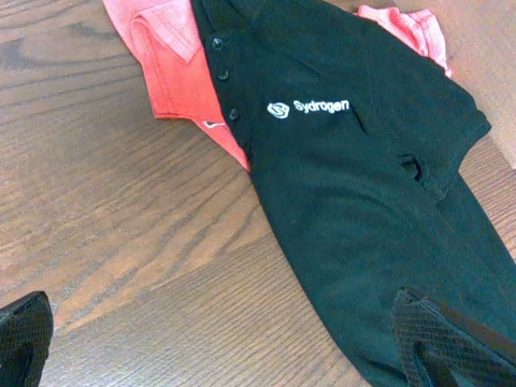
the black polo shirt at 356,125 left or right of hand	Right.
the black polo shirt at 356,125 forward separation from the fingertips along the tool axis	28 cm.
